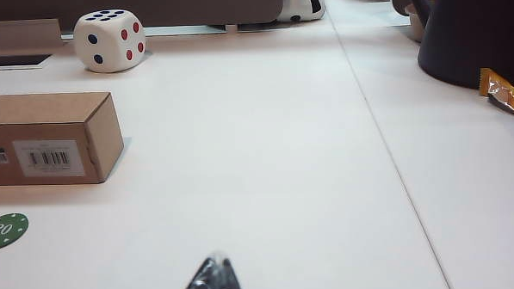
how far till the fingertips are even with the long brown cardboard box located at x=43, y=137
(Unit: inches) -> 8.7 inches
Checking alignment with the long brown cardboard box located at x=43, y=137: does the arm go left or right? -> Left
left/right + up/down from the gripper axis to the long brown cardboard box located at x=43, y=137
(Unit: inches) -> Left by 7.2 inches, down by 4.9 inches
